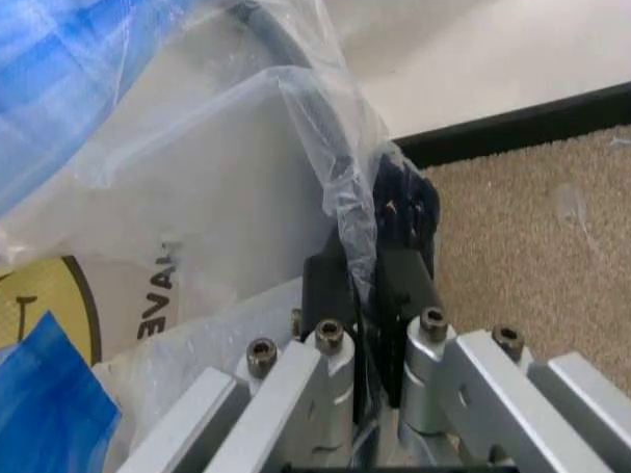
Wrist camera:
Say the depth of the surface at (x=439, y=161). roughly 19.2 inches
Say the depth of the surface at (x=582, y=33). roughly 14.1 inches
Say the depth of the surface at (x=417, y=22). roughly 13.7 inches
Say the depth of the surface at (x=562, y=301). roughly 14.6 inches
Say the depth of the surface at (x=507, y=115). roughly 17.0 inches
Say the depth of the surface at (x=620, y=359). roughly 13.0 inches
